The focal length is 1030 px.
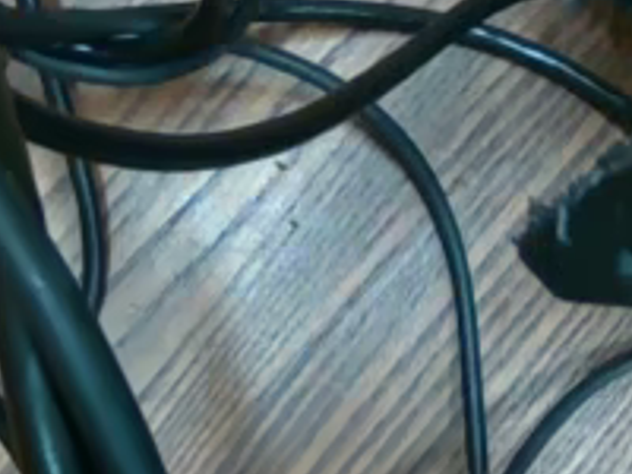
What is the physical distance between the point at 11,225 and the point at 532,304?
0.527 ft

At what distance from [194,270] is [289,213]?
0.023 m

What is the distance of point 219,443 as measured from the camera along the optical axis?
0.689ft

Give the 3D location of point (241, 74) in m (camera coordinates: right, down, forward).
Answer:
(-0.015, -0.033, 0.221)

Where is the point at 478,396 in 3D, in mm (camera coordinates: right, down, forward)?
(34, 33, 208)

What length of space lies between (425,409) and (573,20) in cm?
8.8

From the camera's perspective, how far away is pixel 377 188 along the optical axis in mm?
217

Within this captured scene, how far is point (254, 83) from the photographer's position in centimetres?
22.0

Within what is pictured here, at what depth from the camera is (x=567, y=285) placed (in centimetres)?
15.7

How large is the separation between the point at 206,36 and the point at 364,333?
0.066 meters

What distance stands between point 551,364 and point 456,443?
26mm

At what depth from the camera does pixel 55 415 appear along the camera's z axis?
0.227 ft

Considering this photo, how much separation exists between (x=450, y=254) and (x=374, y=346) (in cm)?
2.5

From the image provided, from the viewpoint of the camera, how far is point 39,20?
0.633ft

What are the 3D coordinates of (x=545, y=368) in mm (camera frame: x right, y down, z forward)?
(48, 28, 212)

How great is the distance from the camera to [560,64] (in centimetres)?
21.7

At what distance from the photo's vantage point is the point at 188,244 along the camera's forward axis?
216mm

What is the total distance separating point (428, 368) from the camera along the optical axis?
0.212m
